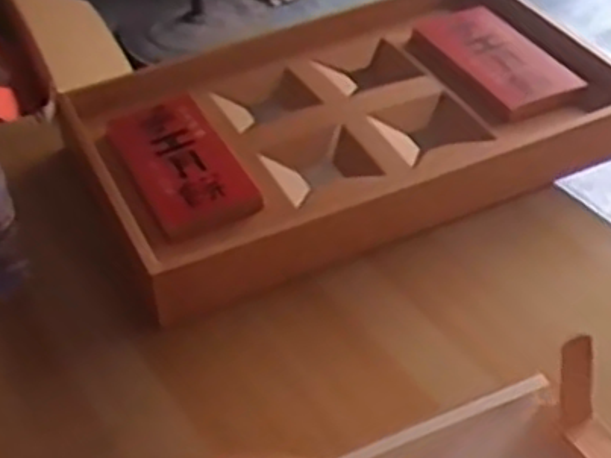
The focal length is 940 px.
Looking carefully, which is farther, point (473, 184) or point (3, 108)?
point (3, 108)

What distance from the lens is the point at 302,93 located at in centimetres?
91.5

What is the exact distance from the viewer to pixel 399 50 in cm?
96.6

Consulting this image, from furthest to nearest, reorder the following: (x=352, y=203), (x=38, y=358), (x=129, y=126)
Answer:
(x=129, y=126) → (x=352, y=203) → (x=38, y=358)

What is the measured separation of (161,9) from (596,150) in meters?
2.082

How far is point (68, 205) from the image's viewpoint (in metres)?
0.935

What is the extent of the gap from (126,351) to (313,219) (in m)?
0.178

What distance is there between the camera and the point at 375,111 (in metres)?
0.893

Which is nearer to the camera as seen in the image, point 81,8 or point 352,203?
point 352,203

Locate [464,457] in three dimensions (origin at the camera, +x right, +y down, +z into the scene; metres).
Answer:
(0.108, 0.155, 0.645)

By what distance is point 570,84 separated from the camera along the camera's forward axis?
0.904 metres

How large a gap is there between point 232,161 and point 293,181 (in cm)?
5.9

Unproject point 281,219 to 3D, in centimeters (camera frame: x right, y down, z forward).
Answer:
(-2.0, -0.8, 75.9)

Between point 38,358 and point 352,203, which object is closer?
point 38,358

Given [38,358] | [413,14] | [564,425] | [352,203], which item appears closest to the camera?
[564,425]

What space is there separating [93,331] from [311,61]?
14.51 inches

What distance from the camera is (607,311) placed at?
0.727m

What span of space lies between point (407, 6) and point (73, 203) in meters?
0.404

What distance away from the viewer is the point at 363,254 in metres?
0.792

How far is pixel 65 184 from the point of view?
0.939 metres

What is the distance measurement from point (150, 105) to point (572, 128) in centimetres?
38.2

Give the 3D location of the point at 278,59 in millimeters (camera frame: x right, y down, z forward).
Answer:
(-27, -169, 944)

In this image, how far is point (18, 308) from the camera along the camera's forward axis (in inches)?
29.38
